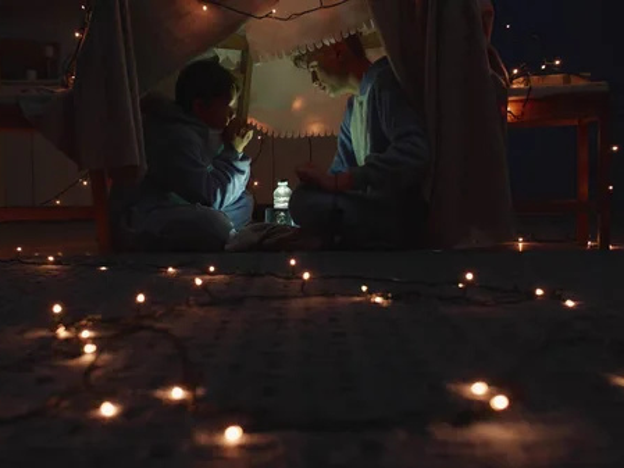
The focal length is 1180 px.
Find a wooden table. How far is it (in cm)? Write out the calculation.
Pixel: (580, 117)
Edge pixels: (555, 86), (601, 249)
Size in the image = sqrt((601 - 555)^2 + (249 - 86)^2) = 169 px
True size: about 66.2 cm
Distance = focal length * true size / size in the image = 1180 * 66.2 / 169 = 462.2 cm
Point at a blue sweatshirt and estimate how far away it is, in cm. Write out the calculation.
Pixel: (385, 138)
Edge pixels: (380, 60), (388, 193)
Size in the image = sqrt((388 - 380)^2 + (193 - 60)^2) = 133 px
True size: about 49.4 cm
Distance = focal length * true size / size in the image = 1180 * 49.4 / 133 = 438.3 cm
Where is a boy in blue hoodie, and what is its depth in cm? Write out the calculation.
Pixel: (366, 156)
Edge pixels: (357, 36), (371, 245)
Size in the image = sqrt((371 - 357)^2 + (245 - 36)^2) = 209 px
True size: about 78.7 cm
Distance = focal length * true size / size in the image = 1180 * 78.7 / 209 = 444.3 cm
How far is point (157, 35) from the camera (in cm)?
442.9
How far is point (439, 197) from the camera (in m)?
4.331
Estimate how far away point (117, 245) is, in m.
4.554
